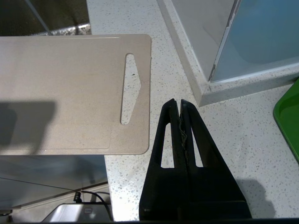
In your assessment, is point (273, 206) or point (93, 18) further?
point (93, 18)

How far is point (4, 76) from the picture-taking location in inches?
15.23

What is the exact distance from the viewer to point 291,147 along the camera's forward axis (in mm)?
299

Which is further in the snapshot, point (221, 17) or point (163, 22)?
point (163, 22)

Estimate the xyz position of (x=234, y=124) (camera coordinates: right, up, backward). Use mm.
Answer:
(143, -22, -329)

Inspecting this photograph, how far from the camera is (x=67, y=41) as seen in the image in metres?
0.423

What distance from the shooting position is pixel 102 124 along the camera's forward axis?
341mm

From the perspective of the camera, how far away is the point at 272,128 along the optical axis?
0.322 metres

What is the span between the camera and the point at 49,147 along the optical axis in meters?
0.326

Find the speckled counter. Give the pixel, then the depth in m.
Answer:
(240,140), 0.317 m

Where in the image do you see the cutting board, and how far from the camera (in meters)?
(52, 93), 0.370 meters

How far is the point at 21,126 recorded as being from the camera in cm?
34.2

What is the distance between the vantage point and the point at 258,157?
0.995 ft

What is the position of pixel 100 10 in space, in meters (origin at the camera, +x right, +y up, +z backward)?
(-0.114, 0.235, -0.472)

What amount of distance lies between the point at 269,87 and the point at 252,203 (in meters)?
0.201

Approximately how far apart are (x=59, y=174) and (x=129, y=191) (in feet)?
1.668

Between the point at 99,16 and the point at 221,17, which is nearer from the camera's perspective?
the point at 221,17

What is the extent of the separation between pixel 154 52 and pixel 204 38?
14.2 centimetres

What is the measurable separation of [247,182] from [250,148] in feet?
0.176
